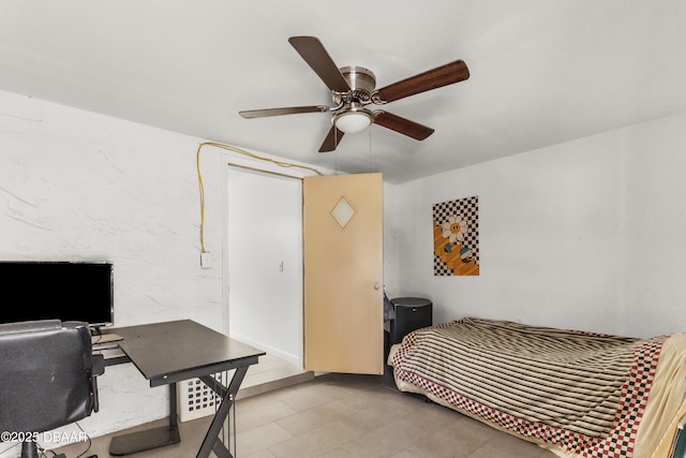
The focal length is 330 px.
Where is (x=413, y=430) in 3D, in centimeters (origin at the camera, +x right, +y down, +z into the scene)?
(53, 151, 250)

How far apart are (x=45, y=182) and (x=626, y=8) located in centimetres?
349

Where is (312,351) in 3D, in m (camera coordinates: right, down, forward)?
(-0.32, 1.27, 3.47)

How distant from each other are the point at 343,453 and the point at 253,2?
2.61 metres

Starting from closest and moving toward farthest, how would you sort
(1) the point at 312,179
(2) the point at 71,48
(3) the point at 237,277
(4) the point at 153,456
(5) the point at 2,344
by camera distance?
(5) the point at 2,344 < (2) the point at 71,48 < (4) the point at 153,456 < (1) the point at 312,179 < (3) the point at 237,277

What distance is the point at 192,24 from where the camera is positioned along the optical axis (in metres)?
1.59

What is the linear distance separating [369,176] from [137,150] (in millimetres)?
2019

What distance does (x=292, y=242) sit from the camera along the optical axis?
382 centimetres

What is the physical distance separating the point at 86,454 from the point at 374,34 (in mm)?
3086

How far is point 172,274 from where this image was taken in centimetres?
277

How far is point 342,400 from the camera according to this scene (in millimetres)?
3014

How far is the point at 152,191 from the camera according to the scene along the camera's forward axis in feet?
8.88

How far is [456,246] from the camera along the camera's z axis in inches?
154

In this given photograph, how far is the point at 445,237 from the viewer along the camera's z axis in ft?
13.2

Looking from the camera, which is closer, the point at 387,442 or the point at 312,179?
the point at 387,442

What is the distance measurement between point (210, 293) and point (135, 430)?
1.11 meters

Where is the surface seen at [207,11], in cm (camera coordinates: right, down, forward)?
(-61, -98, 151)

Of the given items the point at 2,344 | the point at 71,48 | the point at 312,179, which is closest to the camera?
the point at 2,344

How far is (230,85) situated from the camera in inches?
83.6

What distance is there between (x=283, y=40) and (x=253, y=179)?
10.0 feet

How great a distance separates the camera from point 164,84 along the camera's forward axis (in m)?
2.12

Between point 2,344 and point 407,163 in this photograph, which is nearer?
point 2,344
